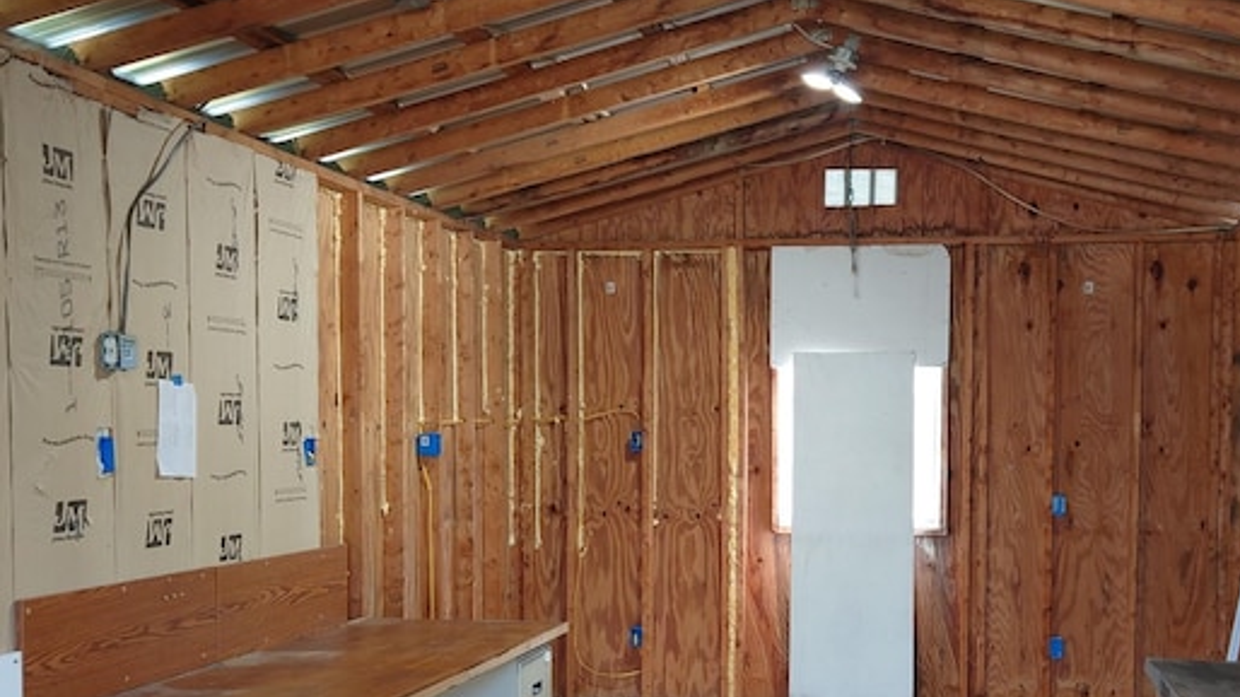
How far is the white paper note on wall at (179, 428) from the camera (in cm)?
373.8
